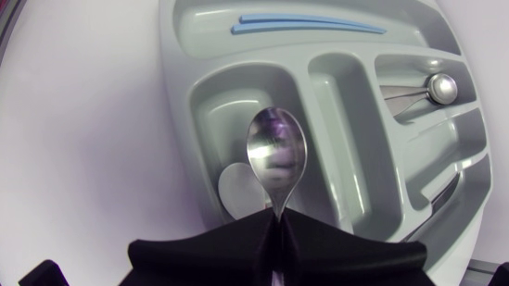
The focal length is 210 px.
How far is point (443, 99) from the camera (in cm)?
20.7
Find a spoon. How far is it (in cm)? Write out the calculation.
Position in the image: (277, 165)
Edges: (262, 110), (292, 191)
Span in the image = sqrt((292 - 262)^2 + (191 - 110)^2) = 86 px
True span ≈ 4.0 cm
Distance from the camera = focal length * true span / span in the image = 210 * 4.0 / 86 = 9.8 cm
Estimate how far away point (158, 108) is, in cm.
12.0
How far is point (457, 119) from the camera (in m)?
0.227
